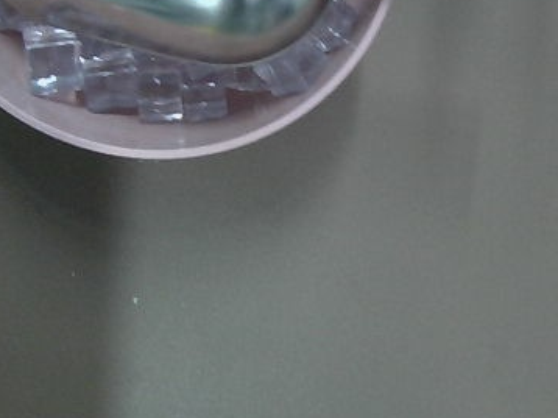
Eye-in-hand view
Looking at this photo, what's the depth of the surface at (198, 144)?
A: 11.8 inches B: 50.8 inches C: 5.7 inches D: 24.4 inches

A

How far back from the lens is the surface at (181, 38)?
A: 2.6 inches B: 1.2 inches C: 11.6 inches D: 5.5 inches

C

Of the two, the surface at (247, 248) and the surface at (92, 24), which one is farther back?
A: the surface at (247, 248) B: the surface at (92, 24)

A

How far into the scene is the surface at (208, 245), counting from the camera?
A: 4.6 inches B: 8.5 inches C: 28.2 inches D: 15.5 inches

D

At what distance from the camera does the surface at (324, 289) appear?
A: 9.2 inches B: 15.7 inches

B

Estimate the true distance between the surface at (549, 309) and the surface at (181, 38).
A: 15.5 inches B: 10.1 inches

B

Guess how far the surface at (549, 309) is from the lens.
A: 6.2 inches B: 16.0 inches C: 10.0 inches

B

